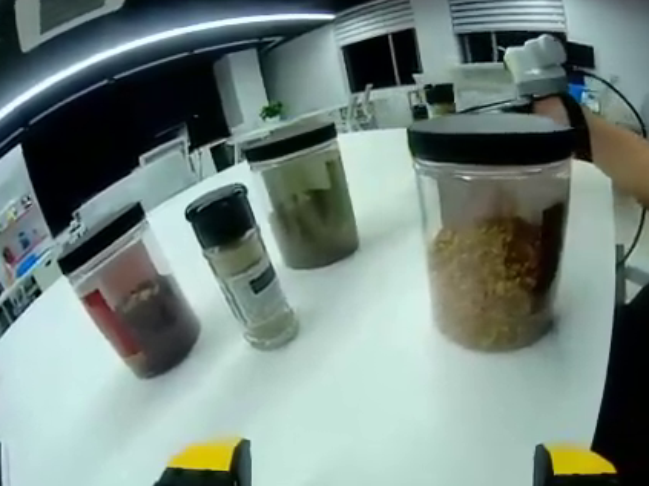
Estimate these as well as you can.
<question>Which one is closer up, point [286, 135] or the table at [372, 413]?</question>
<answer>the table at [372, 413]</answer>
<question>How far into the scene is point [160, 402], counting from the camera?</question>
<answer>19.5 cm</answer>
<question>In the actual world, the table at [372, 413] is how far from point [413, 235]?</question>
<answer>19.6 cm</answer>
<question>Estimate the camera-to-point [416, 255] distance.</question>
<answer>27.2 cm</answer>
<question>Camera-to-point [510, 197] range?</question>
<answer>11.7 cm</answer>
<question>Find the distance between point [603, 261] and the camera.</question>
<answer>19.1 cm</answer>
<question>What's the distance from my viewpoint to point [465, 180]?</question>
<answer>12.3 cm</answer>
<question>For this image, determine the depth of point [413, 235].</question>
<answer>30.6 cm</answer>
